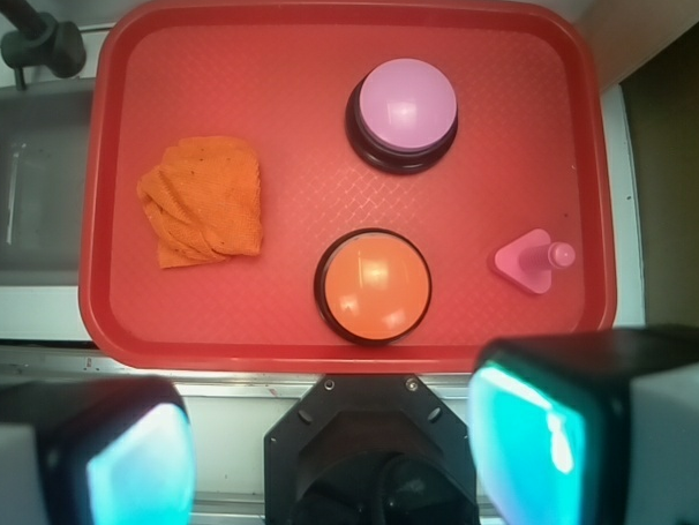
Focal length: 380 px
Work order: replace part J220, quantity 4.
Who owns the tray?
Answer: Can't tell from the photo.
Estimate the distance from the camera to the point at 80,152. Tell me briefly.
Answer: 291 mm or so.
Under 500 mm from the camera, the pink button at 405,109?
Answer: yes
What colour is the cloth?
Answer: The cloth is orange.
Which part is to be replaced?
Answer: The part to be replaced is J220.
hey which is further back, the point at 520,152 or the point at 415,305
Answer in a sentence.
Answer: The point at 520,152 is deeper.
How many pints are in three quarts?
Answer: There are six pints in three quarts.
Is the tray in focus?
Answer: Yes, the tray and the things on it look fairly sharp.
